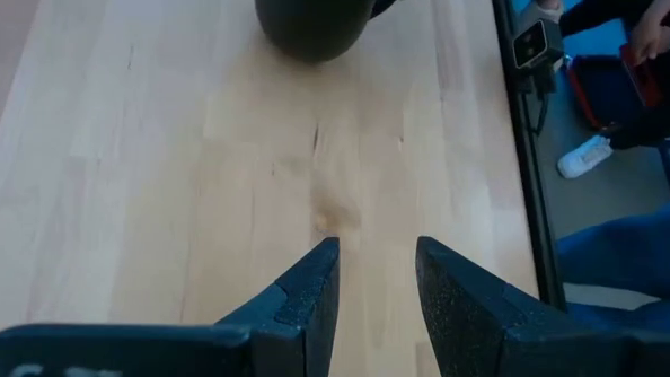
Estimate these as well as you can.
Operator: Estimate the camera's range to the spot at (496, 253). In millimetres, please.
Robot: About 359 millimetres.
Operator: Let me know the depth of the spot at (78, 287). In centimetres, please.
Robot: About 25.5 centimetres.
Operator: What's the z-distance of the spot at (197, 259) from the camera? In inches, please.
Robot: About 11.1 inches.
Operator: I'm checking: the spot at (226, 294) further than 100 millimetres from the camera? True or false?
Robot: True.
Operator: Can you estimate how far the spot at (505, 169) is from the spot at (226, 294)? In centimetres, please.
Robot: About 31.0 centimetres.
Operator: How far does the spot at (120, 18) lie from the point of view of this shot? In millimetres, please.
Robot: About 322 millimetres.
